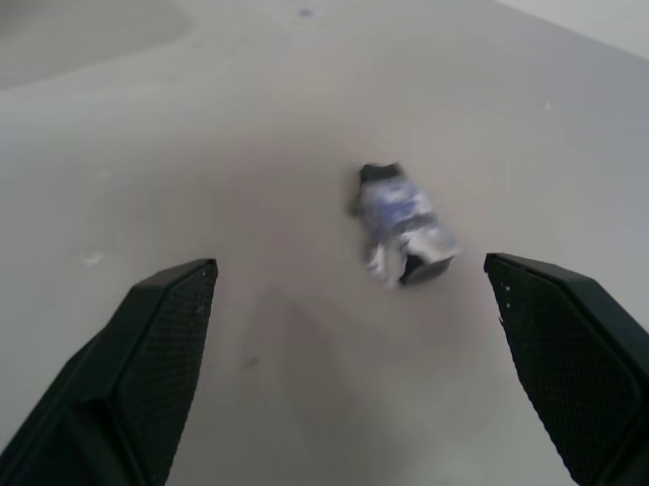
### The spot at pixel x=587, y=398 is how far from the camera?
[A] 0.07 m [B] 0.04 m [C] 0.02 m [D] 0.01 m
[A]

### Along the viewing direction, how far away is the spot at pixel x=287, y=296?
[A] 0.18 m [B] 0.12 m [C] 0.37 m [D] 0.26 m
[B]

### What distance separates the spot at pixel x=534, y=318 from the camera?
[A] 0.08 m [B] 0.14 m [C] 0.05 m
[A]

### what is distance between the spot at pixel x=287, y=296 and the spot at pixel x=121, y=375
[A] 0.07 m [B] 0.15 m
[A]

